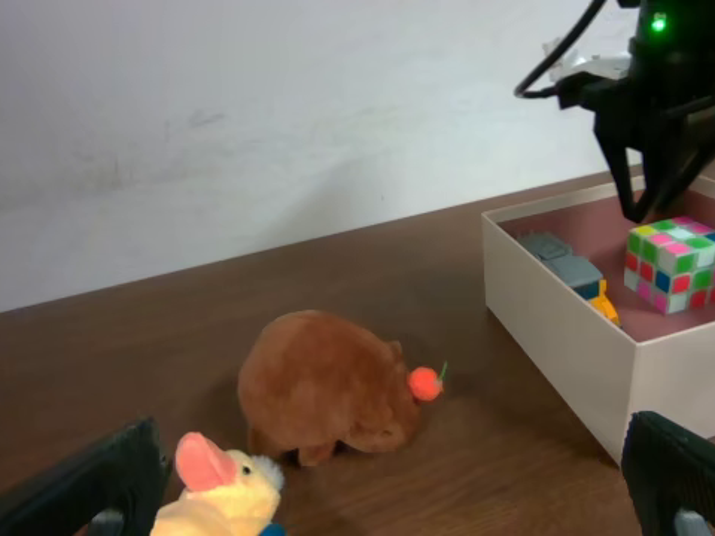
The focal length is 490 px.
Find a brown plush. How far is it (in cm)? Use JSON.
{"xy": [323, 374], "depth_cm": 28.3}
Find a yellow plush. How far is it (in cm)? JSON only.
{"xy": [227, 503], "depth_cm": 24.1}
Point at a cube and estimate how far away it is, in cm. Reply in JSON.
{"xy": [681, 253], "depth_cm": 37.7}
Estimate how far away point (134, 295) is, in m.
0.55
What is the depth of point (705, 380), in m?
0.26
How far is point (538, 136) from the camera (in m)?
0.65
